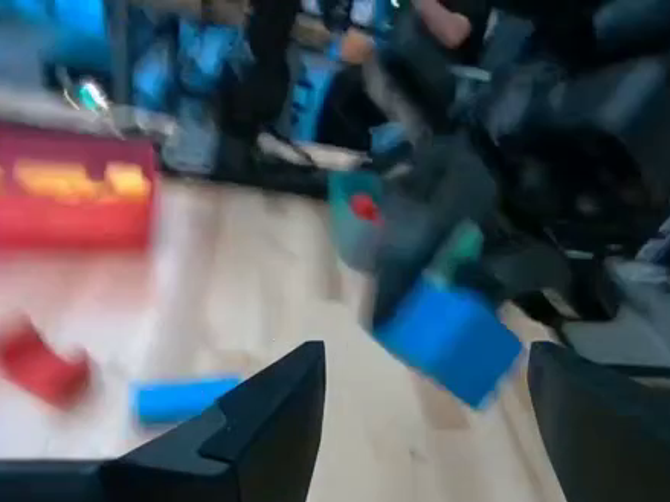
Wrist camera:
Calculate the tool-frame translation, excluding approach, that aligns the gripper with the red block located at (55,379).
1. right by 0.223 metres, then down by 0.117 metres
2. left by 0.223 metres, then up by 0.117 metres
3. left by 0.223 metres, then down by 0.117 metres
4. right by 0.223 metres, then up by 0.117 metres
3
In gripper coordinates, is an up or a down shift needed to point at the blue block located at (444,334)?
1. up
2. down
2
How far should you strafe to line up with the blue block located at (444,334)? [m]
Right by 0.013 metres.
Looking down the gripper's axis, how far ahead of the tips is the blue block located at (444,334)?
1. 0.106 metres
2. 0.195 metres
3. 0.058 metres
3
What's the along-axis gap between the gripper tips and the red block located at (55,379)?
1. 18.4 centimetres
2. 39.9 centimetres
1
